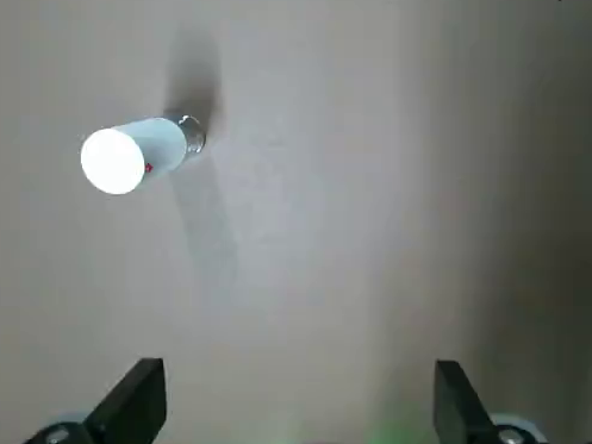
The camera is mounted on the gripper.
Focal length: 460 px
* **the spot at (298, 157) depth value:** 57.9 cm.
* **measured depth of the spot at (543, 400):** 64.8 cm.
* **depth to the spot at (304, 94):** 55.4 cm.
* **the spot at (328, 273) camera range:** 62.5 cm.
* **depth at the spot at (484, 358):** 63.8 cm.
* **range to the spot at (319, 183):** 58.7 cm.
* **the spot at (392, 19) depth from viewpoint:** 51.7 cm.
